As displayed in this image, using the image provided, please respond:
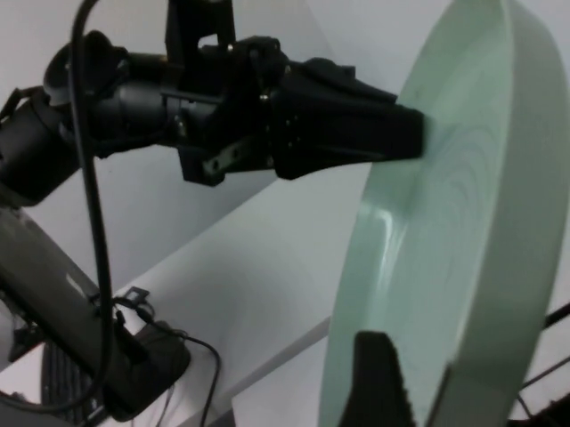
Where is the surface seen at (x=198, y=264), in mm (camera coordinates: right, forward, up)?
(-150, 1016, -86)

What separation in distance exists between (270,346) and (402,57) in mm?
510

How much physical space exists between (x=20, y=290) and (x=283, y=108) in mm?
449

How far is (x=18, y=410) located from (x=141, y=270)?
2.154 ft

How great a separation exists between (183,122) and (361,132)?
8.9 cm

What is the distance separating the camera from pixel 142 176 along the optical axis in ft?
3.327

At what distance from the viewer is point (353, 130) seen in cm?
25.0

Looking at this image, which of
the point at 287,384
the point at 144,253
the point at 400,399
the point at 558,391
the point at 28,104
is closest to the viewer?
the point at 400,399

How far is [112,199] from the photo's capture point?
1.026 metres

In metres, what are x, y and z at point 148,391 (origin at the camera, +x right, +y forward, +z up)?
(-0.176, 0.735, -0.235)

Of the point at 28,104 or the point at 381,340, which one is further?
the point at 28,104

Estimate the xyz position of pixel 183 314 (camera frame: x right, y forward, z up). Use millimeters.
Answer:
(-162, 920, -163)

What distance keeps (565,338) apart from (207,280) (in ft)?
1.970

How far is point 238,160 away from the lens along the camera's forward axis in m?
0.260

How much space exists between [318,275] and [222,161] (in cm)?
56.4

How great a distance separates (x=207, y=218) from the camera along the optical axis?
1087 mm

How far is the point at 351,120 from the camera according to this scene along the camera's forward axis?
0.817 ft

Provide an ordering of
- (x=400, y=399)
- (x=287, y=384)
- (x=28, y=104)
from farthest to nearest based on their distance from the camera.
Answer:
(x=287, y=384) → (x=28, y=104) → (x=400, y=399)

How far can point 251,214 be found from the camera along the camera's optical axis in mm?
1041

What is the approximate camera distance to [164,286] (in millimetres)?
1027

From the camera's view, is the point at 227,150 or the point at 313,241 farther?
the point at 313,241

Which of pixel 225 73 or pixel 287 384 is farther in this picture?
pixel 287 384

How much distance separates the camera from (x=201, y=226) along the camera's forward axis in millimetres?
1093
